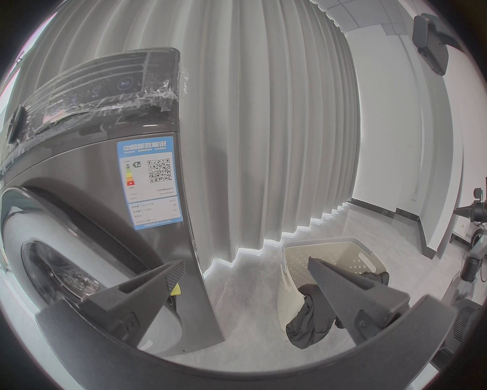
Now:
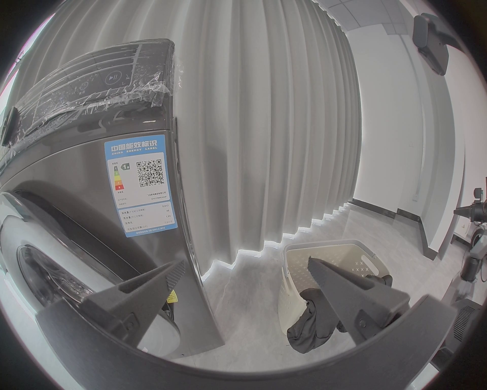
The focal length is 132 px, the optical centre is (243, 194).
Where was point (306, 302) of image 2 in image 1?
[304, 296]
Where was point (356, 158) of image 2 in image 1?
[355, 158]
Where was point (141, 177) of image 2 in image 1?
[151, 174]
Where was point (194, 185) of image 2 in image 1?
[195, 185]
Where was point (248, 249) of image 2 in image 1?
[248, 248]
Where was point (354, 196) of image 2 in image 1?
[353, 196]
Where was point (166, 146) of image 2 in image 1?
[174, 146]
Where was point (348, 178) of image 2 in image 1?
[346, 177]
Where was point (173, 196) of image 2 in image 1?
[179, 192]
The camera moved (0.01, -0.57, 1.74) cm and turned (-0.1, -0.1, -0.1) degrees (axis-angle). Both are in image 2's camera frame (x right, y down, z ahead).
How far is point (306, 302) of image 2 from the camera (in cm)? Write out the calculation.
Match in image 1: (304, 296)
Lens distortion: too large to triangulate
Depth ≈ 25.1 cm
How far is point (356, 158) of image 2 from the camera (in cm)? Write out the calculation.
Match in image 1: (355, 158)
Lens distortion: too large to triangulate
Depth ≈ 148.1 cm
